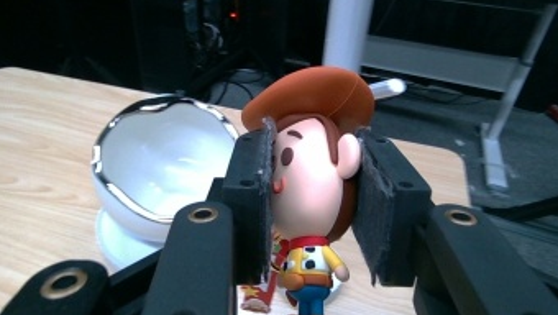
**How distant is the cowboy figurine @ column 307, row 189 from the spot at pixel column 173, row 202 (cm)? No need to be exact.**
29 centimetres

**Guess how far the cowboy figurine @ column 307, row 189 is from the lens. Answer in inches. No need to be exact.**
4 inches

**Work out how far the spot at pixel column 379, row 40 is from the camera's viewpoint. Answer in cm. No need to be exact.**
150 centimetres

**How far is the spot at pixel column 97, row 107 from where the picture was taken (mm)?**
546 millimetres

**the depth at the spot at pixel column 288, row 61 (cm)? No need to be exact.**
212 centimetres

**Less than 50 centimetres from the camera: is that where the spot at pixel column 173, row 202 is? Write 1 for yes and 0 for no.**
1

